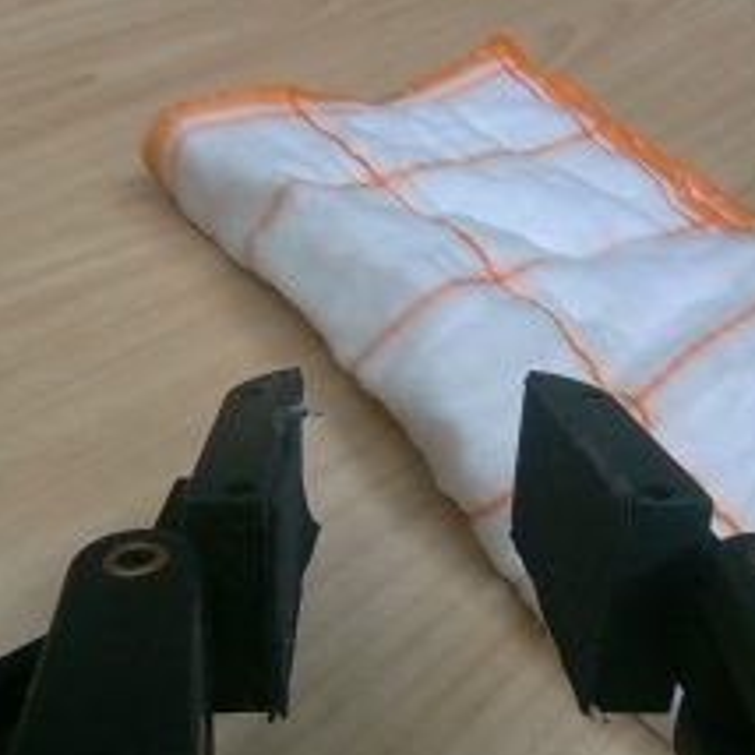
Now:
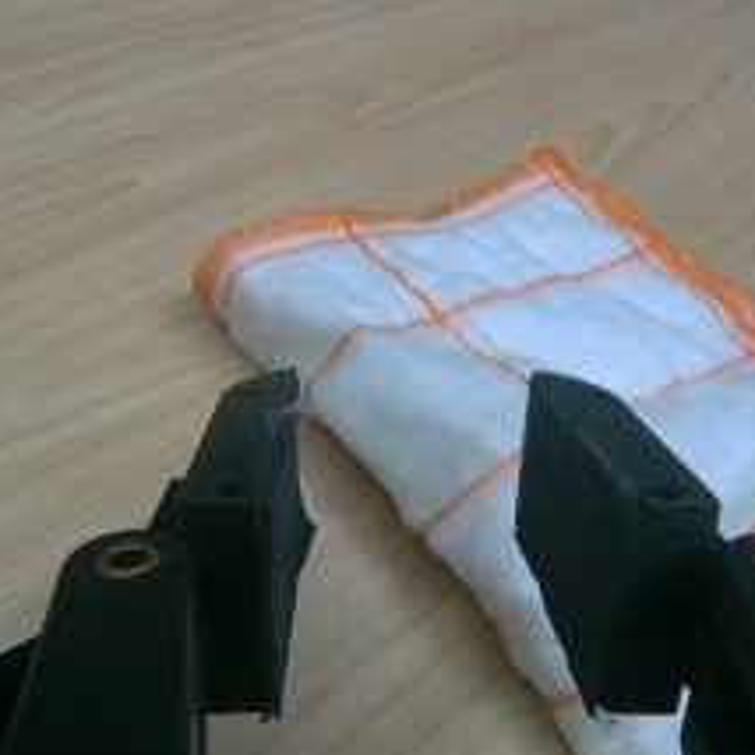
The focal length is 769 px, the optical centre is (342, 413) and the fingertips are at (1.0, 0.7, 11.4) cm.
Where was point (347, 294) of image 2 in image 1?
[287, 155]
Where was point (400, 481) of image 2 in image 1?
[331, 321]
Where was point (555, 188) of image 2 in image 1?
[507, 75]
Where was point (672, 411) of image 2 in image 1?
[606, 264]
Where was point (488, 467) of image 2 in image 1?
[413, 301]
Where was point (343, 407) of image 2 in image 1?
[279, 256]
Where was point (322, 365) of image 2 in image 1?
[261, 220]
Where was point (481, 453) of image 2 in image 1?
[408, 290]
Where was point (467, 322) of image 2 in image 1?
[407, 186]
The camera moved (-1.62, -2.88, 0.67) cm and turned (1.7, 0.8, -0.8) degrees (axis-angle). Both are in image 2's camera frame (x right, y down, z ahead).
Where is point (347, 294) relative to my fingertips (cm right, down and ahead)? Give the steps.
Same point in image 1: (287, 155)
Lens distortion: small
With the camera's turn undone = (287, 155) rotated by (-1.7, -0.8, 0.8) degrees = (280, 179)
Disparity in y = 179 − 294 = -115 px
Pixels from centre = 179 − 413 = -234 px
Depth = (focal length × move down − pixels from centre × move ahead) ÷ disparity = (769 × (-2.88) − (-234) × 0.67) ÷ (-115) = (-2214.72 − (-156.78)) ÷ (-115) = -2057.94 ÷ (-115) = 17.9 cm
Right of the camera = (x − centre x) × depth ÷ focal length = (347 − 342) × 17.9 ÷ 769 = 0.1 cm
Down from the camera = (y − centre y) × depth ÷ focal length = (294 − 413) × 17.9 ÷ 769 = -2.8 cm
From the fingertips = (right, down, depth) − fingertips = (0.1, -2.8, 17.9) − (1.0, 0.7, 11.4) = (-0.9, -3.5, 6.5) cm
If I closed now, would that point be between the fingertips? no
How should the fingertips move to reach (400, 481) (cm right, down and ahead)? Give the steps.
Same point in image 1: (331, 321)
Lens distortion: small
With the camera's turn undone = (331, 321) rotated by (-1.7, -0.8, 0.8) degrees = (321, 344)
Disparity in y = 344 − 481 = -137 px
Pixels from centre = 344 − 413 = -69 px
Depth = (focal length × move down − pixels from centre × move ahead) ÷ disparity = (769 × (-2.88) − (-69) × 0.67) ÷ (-137) = (-2214.72 − (-46.23)) ÷ (-137) = -2168.49 ÷ (-137) = 15.8 cm
Right of the camera = (x − centre x) × depth ÷ focal length = (400 − 342) × 15.8 ÷ 769 = 1.2 cm
Down from the camera = (y − centre y) × depth ÷ focal length = (481 − 413) × 15.8 ÷ 769 = 1.4 cm
From the fingertips = (right, down, depth) − fingertips = (1.2, 1.4, 15.8) − (1.0, 0.7, 11.4) = (0.2, 0.7, 4.4) cm
If I closed now, would that point be between the fingertips? no
